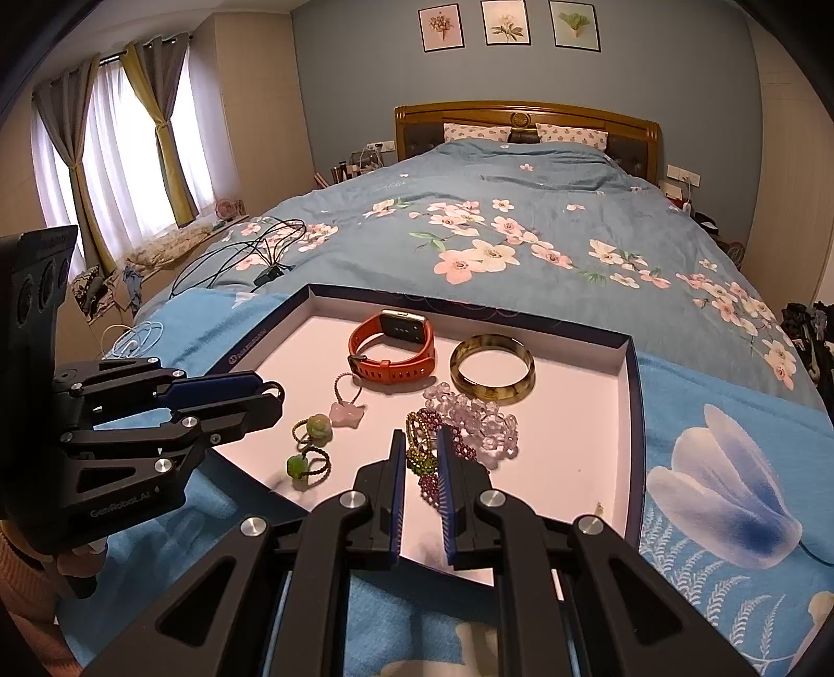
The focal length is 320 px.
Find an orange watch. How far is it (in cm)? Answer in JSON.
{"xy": [392, 323], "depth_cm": 25.9}
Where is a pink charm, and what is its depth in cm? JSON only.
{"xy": [345, 414], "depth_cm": 20.6}
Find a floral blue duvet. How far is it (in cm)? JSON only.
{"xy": [540, 229], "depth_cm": 68.1}
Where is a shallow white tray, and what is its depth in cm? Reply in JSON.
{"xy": [580, 436], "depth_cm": 18.1}
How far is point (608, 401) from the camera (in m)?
0.197
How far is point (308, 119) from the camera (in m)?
2.113
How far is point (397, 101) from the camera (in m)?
1.791
